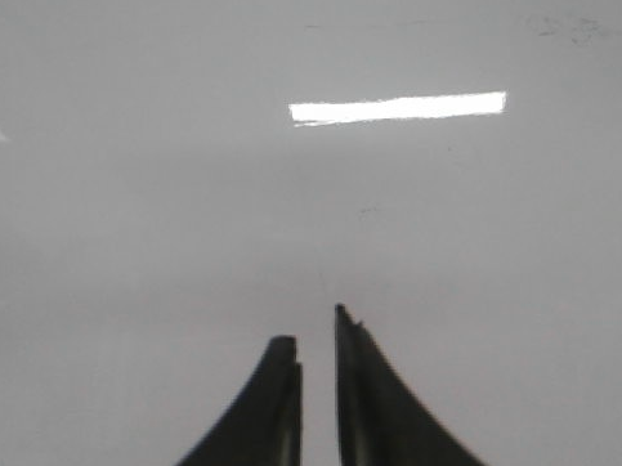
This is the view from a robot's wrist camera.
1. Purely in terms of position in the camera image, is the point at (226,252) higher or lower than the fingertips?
Higher
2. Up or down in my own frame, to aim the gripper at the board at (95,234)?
Down
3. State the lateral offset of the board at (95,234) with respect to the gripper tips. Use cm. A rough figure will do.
Left by 13 centimeters
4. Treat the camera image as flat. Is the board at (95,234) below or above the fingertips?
Above
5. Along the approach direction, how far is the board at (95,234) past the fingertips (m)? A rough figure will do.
Approximately 0.23 meters
